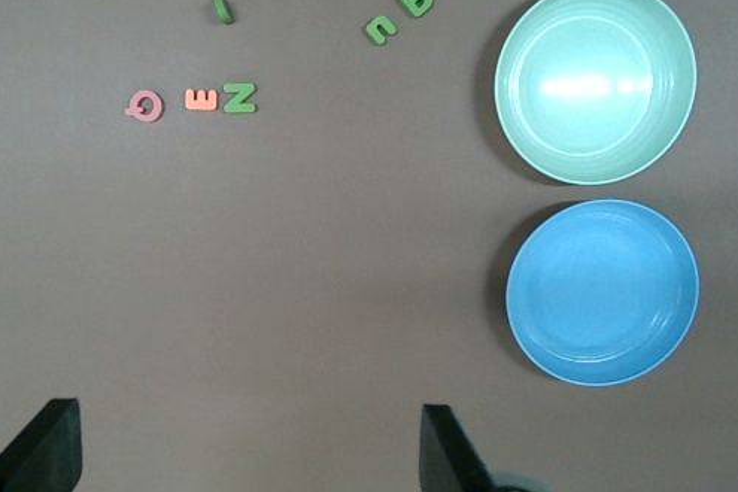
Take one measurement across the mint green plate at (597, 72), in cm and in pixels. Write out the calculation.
True span ≈ 19.8 cm
Edges: (495, 82), (695, 82)
Apparent span = 695 - 495 = 200 px
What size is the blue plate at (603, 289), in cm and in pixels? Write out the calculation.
True span ≈ 19.7 cm
Edges: (534, 361), (671, 224)
Apparent span = sqrt((671 - 534)^2 + (361 - 224)^2) = 194 px
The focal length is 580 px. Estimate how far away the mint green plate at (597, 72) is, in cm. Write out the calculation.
Depth = focal length * true span / apparent span = 580 * 19.8 / 200 = 57.4 cm
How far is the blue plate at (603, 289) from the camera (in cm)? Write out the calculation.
Depth = focal length * true span / apparent span = 580 * 19.7 / 194 = 58.9 cm
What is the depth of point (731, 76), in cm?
58.8
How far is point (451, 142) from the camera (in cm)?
60.2
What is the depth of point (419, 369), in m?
0.634
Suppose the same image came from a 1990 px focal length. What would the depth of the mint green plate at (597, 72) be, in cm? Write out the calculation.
Depth = focal length * true span / apparent span = 1990 * 19.8 / 200 = 197.0 cm
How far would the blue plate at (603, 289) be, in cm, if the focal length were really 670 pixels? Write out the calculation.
Depth = focal length * true span / apparent span = 670 * 19.7 / 194 = 68.0 cm
